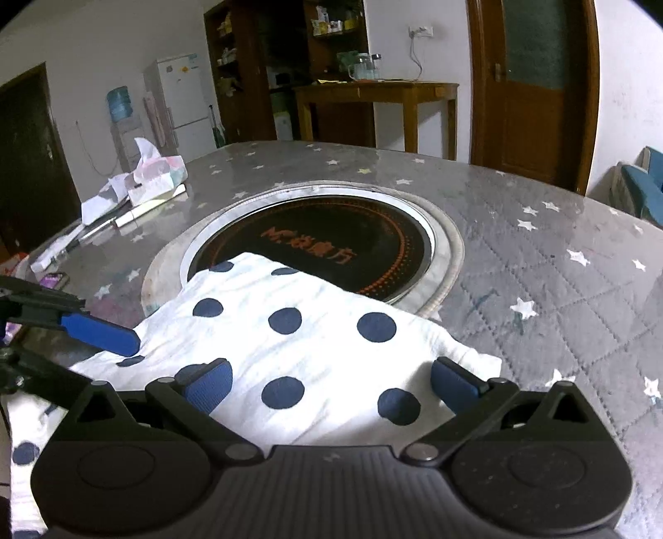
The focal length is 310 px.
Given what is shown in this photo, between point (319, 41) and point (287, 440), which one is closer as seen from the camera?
point (287, 440)

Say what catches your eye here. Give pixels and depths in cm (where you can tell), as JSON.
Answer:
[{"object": "black round cooktop", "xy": [315, 245], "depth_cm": 29.9}, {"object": "tissue pack", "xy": [155, 174], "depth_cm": 41.9}, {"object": "wooden side table", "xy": [373, 91], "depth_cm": 132.1}, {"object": "cloth", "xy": [315, 332], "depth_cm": 16.7}, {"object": "phone", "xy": [54, 281]}]

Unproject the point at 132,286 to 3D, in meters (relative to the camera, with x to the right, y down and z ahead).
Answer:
(-0.206, 0.000, 0.269)

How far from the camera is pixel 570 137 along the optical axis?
1.429 meters

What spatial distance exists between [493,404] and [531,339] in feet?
0.434

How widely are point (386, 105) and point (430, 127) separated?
0.399 metres

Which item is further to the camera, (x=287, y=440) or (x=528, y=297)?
(x=528, y=297)

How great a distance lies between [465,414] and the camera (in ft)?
0.232

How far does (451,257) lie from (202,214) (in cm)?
32.3

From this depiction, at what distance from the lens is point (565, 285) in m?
0.208

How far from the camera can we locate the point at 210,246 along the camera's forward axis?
0.323 m

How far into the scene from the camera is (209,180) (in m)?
0.515

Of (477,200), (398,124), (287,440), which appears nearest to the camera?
(287,440)

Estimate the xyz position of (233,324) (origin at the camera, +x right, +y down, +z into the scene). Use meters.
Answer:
(-0.059, 0.022, 0.176)

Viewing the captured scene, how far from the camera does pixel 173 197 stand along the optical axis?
0.468 meters

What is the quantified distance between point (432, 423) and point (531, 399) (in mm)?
53

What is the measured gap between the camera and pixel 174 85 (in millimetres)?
2357

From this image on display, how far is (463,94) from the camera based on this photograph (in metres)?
1.637
